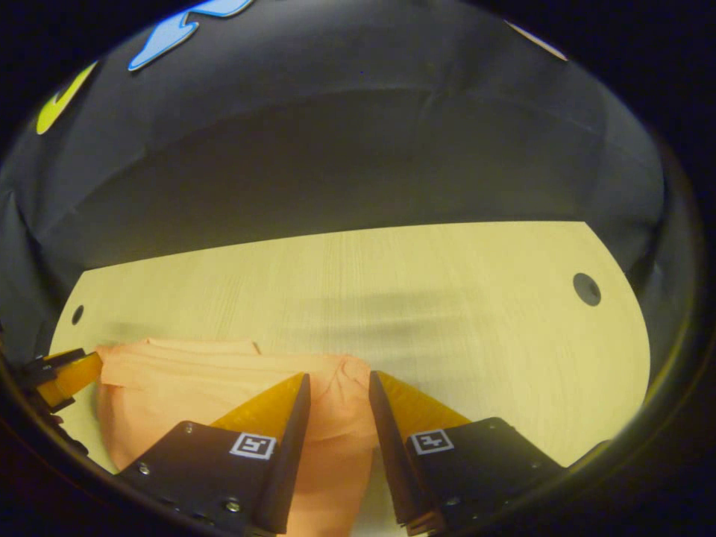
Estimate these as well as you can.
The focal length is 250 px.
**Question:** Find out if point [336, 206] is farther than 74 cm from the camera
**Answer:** no

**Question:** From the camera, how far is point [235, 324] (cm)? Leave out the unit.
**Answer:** 23.2

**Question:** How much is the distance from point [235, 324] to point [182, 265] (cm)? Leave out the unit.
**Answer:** 18.4

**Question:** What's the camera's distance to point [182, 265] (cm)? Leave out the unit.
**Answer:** 31.0

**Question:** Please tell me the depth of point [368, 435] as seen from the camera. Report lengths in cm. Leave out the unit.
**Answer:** 13.6

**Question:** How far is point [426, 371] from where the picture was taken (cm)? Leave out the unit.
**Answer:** 18.5

